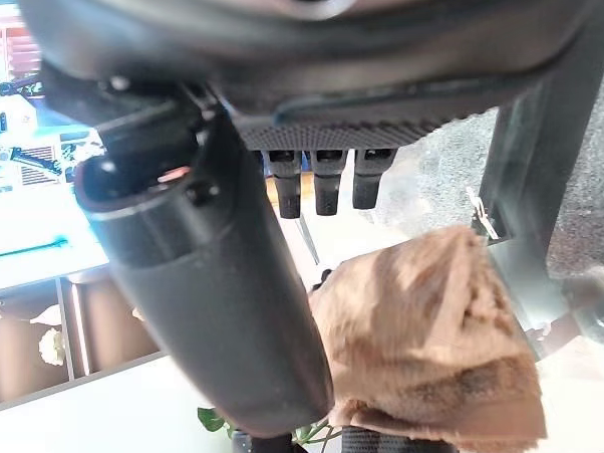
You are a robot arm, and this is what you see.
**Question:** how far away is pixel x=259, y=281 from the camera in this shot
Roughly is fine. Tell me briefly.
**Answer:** 76 mm, roughly.

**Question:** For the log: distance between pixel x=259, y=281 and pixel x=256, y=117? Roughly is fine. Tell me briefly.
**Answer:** Approximately 39 mm.

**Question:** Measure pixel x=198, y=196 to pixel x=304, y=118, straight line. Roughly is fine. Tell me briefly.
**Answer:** About 26 mm, straight-line.

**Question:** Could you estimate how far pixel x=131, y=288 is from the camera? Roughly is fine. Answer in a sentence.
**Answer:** Pixel x=131, y=288 sits about 68 mm away.

